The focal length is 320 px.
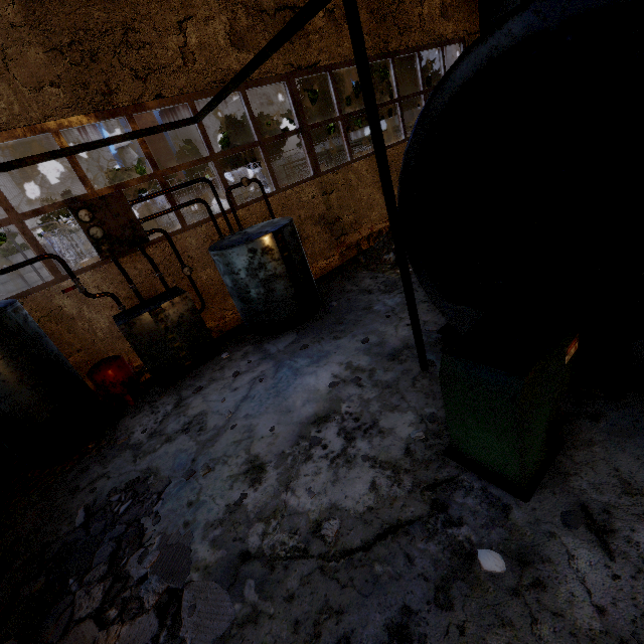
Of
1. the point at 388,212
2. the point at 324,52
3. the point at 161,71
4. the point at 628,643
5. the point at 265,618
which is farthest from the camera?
the point at 324,52

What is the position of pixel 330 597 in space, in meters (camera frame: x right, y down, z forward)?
(0.07, 2.36, 2.76)

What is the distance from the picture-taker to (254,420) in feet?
16.6

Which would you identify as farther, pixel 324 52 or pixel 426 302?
pixel 324 52

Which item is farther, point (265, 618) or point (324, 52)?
point (324, 52)

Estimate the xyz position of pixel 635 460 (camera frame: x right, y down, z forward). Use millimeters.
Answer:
(2859, 1262, 2938)

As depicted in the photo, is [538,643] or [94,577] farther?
[94,577]

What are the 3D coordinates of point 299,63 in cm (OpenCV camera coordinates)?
(-57, -651, 812)

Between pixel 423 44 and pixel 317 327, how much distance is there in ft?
33.8

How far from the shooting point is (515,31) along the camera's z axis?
2535mm

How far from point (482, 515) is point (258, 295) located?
5392mm

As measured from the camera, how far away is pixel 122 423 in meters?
6.15

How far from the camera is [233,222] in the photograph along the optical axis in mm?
7941

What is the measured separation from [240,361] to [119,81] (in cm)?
585

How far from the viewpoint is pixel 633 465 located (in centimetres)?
291

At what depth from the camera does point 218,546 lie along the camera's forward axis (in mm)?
3449

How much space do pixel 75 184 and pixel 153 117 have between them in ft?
117

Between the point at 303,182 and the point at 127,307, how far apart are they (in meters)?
5.47

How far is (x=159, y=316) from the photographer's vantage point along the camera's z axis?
6418 mm

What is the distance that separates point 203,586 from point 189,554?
42cm

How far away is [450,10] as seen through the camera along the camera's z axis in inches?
427

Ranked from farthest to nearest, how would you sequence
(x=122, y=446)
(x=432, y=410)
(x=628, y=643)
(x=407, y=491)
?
(x=122, y=446), (x=432, y=410), (x=407, y=491), (x=628, y=643)

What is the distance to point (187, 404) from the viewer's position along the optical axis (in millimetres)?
6023
